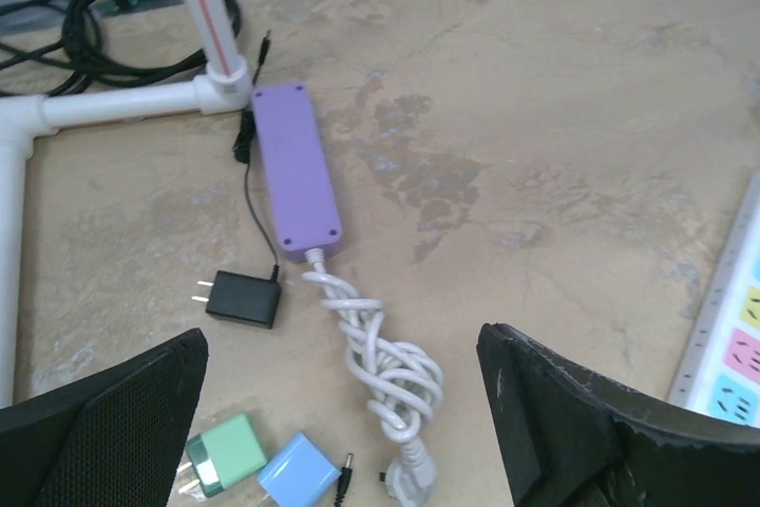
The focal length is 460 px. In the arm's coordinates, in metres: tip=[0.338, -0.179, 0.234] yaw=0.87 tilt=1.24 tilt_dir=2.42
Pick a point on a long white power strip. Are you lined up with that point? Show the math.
Long white power strip: at (744, 372)
Where the gripper would land if it went straight down: (349, 397)
Gap right in the image: about 0.303 m
Gap up in the image: about 0.016 m
Image right, in the arm's axes = (cos(yaw), sin(yaw)) = (cos(0.87), sin(0.87)) = (0.645, 0.764)
Image up, in the arm's axes = (-sin(yaw), cos(yaw)) = (-0.764, 0.645)
Move = gap right * image right + gap up * image up = 0.303 * (0.645, 0.764) + 0.016 * (-0.764, 0.645) = (0.183, 0.242) m
Goal = tip + move = (0.338, -0.179) + (0.183, 0.242) = (0.521, 0.063) m
Distance to move = sqrt(0.183^2 + 0.242^2) = 0.303 m
Lined up (within 0.02 m)? 0.303 >= 0.02, so no
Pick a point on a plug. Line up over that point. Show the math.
Plug: at (244, 296)
Where the gripper would land if it went straight down: (349, 397)
Gap right in the image: about -0.081 m
Gap up in the image: about 0.071 m
Image right, in the arm's axes = (cos(yaw), sin(yaw)) = (cos(0.87), sin(0.87)) = (0.645, 0.764)
Image up, in the arm's axes = (-sin(yaw), cos(yaw)) = (-0.764, 0.645)
Move = gap right * image right + gap up * image up = -0.081 * (0.645, 0.764) + 0.071 * (-0.764, 0.645) = (-0.106, -0.016) m
Goal = tip + move = (0.338, -0.179) + (-0.106, -0.016) = (0.232, -0.195) m
Distance to move = sqrt((-0.106)^2 + (-0.016)^2) = 0.107 m
Lined up before moving (within 0.02 m)? 0.107 >= 0.02, so no
